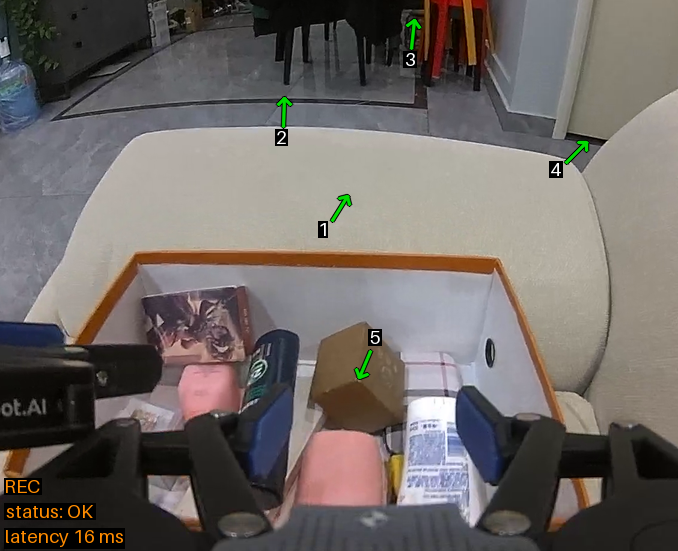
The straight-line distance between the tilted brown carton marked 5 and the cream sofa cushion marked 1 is 207 mm.
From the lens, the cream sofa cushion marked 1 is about 433 mm away.
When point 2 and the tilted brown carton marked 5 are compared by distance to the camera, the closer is the tilted brown carton marked 5.
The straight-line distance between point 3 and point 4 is 1164 mm.
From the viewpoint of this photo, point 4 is 1587 mm away.
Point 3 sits 2130 mm from the camera.
